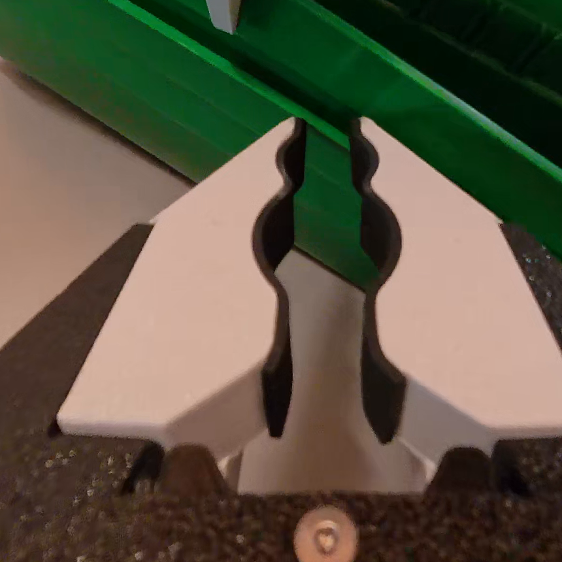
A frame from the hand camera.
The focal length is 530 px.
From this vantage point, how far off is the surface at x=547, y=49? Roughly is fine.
The camera is 17cm from the surface at x=547, y=49.

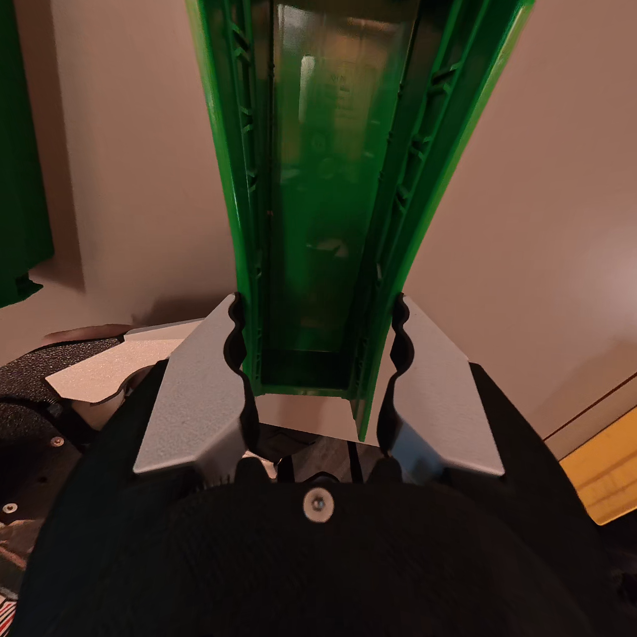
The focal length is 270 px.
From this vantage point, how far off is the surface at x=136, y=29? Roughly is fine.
The camera is 18cm from the surface at x=136, y=29.

